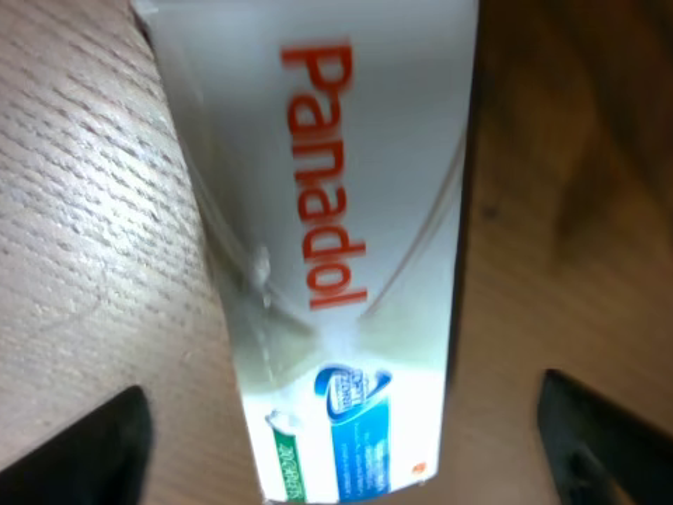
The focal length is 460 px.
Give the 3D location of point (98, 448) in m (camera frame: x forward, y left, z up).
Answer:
(0.075, 0.040, -0.033)

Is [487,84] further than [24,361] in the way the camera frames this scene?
No

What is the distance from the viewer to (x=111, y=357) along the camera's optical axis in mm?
128

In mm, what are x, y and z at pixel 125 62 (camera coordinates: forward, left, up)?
(89, 42, 38)

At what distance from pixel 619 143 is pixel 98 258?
128 mm

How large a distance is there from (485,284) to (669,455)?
0.215 feet

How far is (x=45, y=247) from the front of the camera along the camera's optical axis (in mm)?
109

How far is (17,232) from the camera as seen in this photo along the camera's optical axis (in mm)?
106

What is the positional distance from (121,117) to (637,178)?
12.1 cm

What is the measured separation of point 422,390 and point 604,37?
0.10 meters

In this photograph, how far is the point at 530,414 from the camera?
0.15m

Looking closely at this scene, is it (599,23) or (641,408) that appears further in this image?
(641,408)

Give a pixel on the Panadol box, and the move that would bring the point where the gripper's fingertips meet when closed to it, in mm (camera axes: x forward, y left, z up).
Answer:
[325, 140], offset (-15, 1, 54)

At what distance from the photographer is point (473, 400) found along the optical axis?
0.15m

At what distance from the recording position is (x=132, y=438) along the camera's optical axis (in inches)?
3.44

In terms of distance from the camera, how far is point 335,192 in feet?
0.28

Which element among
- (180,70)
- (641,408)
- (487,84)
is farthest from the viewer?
(641,408)

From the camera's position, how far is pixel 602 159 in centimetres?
10.8
